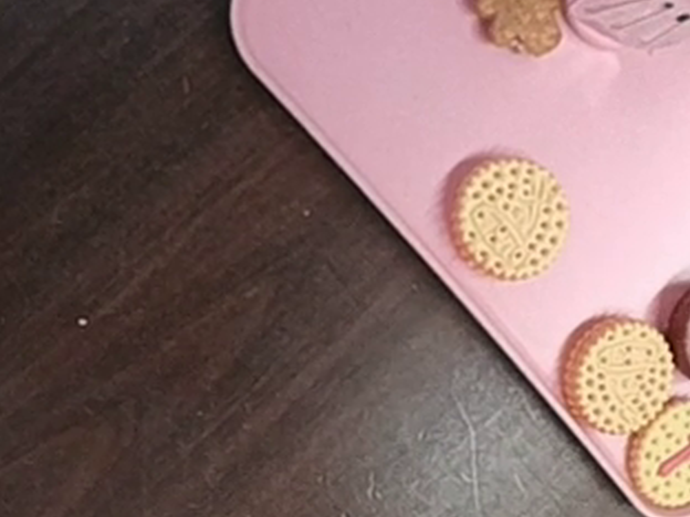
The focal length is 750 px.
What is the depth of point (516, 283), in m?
0.281
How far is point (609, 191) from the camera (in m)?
0.284
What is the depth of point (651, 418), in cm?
27.0
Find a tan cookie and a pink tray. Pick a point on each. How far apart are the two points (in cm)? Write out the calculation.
Tan cookie: pixel (511, 210), depth ~ 27.4 cm
Pink tray: pixel (354, 18), depth ~ 28.7 cm
Offset in the image plane ~ 9.6 cm
Depth offset = 28.7 - 27.4 = 1.3 cm
Total distance = sqrt(offset in the image plane**2 + depth offset**2) = sqrt(9.6**2 + 1.3**2) = 9.7 cm
